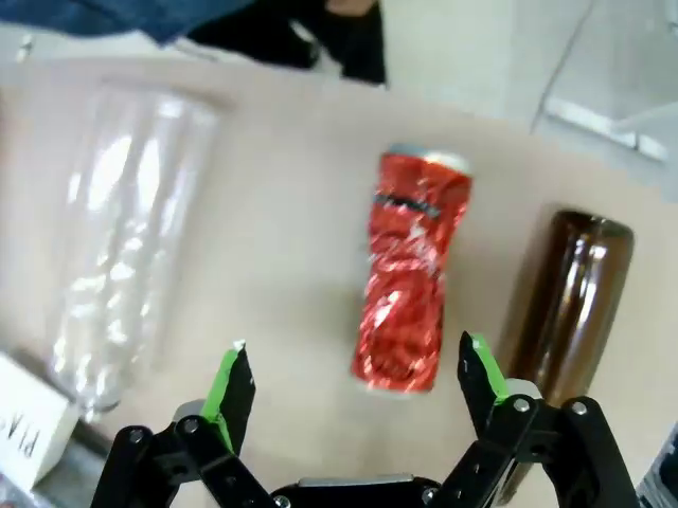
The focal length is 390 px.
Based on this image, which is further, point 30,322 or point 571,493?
point 30,322

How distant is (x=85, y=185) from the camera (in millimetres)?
295

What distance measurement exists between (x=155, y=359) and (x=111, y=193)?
14.3 cm

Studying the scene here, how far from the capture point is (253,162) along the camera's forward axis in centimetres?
24.7

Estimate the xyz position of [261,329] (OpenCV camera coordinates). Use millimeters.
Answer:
(-49, 44, 256)

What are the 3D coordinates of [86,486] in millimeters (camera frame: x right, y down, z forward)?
(-238, 214, 274)

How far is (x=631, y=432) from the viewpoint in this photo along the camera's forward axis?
191mm

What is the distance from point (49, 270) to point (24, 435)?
0.174m

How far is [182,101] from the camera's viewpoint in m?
0.256

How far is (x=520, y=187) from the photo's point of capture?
0.204 meters

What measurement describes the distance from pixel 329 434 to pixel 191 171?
0.688 ft

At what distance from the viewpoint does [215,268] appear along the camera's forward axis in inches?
10.31

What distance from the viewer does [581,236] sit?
16.5 centimetres

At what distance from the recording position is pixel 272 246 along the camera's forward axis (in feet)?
0.815

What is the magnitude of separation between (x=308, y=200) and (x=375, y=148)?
0.052 meters

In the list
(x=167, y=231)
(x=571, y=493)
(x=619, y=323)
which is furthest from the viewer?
(x=167, y=231)

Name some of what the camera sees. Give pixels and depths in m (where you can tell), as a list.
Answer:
- crumpled red can (411,270): 0.191 m
- clear plastic bottle (128,233)
- brown glass bottle (560,286)
